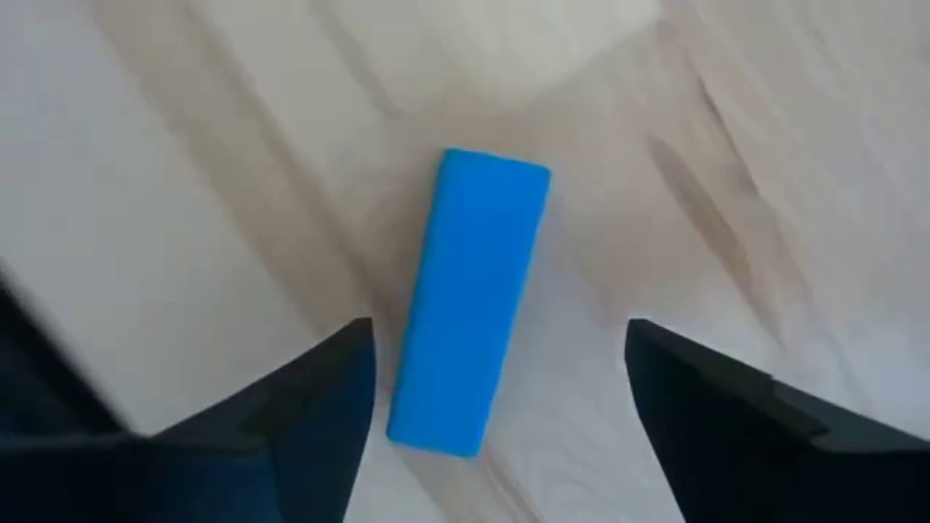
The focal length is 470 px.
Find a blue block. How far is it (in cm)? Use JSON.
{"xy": [472, 297], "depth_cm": 10.3}
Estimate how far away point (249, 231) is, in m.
0.13
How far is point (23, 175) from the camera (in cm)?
12.8
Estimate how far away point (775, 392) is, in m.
0.07
